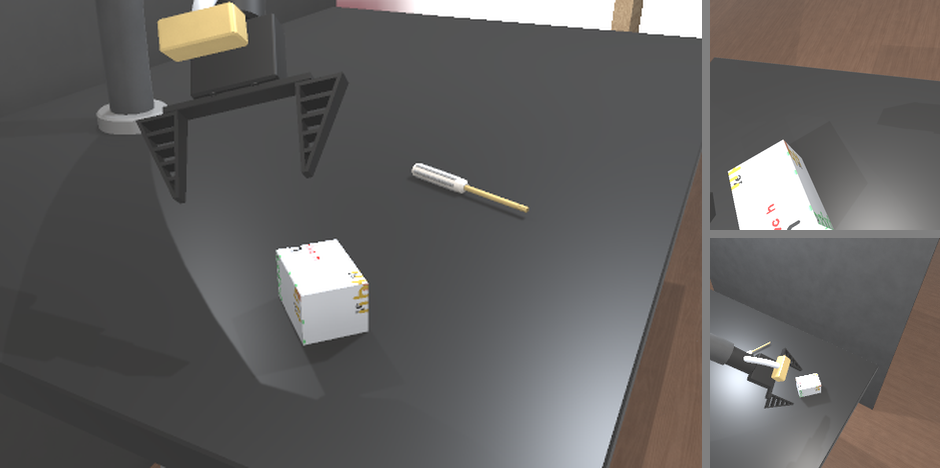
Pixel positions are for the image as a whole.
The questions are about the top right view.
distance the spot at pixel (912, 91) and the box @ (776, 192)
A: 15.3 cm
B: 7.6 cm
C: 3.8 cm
A: 15.3 cm
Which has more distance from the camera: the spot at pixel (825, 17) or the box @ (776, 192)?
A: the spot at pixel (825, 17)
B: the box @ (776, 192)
A: the spot at pixel (825, 17)
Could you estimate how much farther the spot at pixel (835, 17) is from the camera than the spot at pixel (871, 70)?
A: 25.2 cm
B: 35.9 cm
B: 35.9 cm
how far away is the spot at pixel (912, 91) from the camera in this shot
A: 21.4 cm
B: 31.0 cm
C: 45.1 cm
A: 21.4 cm
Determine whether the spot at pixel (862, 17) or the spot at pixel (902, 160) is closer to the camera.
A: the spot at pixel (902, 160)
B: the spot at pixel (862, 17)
A: the spot at pixel (902, 160)
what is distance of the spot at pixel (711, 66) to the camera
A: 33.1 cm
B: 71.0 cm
A: 33.1 cm
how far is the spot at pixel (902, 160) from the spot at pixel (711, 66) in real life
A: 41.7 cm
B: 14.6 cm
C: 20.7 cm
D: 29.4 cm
D: 29.4 cm
